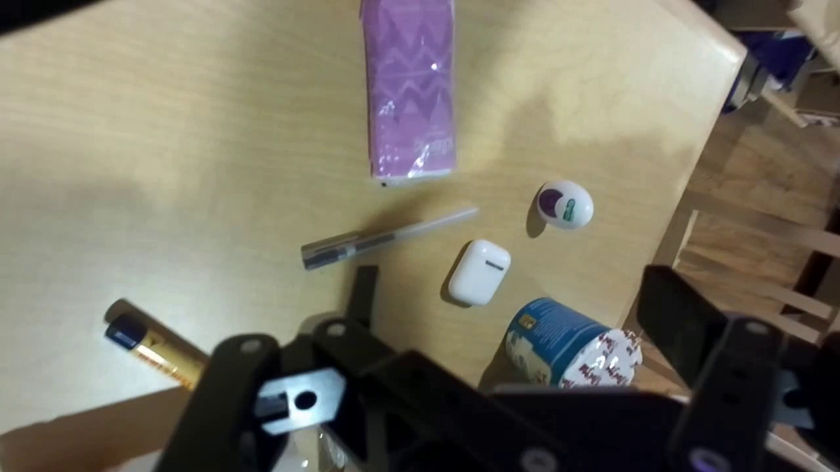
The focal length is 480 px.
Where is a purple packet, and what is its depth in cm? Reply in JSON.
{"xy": [412, 92], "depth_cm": 29.4}
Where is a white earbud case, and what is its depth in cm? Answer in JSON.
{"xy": [480, 271], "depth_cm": 37.8}
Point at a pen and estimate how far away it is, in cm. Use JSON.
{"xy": [388, 240], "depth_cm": 34.0}
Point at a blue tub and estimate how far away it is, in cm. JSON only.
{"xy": [558, 341], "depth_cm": 39.0}
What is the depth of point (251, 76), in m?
0.268
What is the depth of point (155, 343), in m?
0.282
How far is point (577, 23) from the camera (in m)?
0.364
